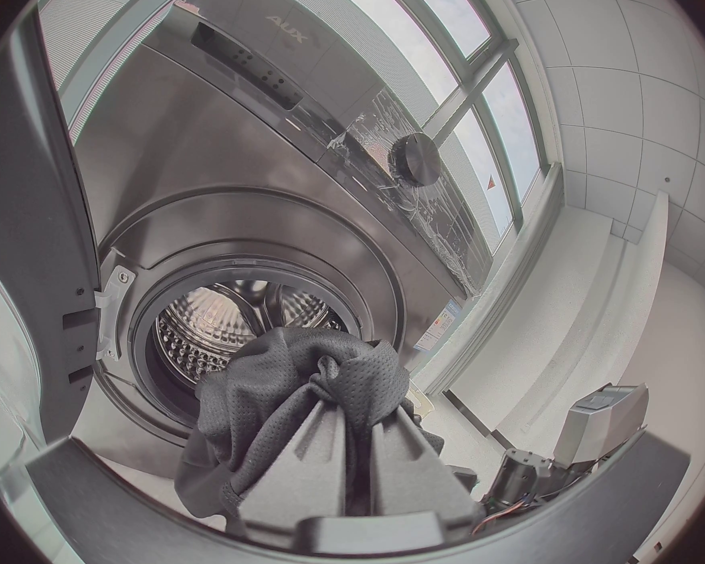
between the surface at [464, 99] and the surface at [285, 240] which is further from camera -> The surface at [464, 99] is further.
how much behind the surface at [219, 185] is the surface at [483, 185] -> 46.7 inches.
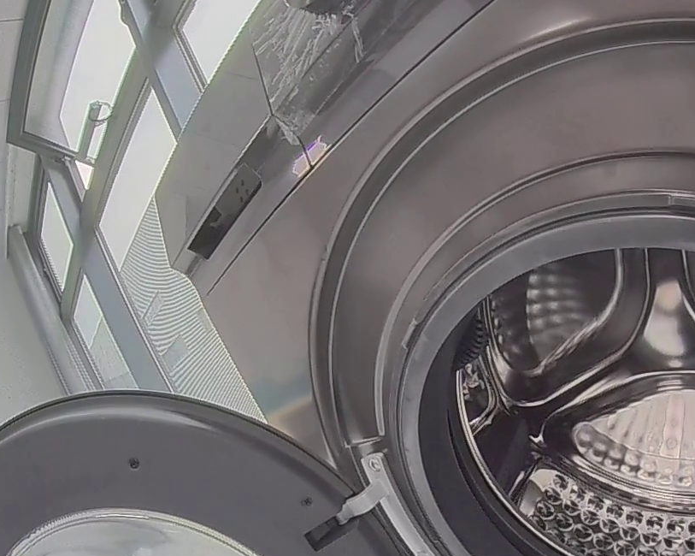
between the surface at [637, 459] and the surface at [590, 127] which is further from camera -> The surface at [637, 459] is further.
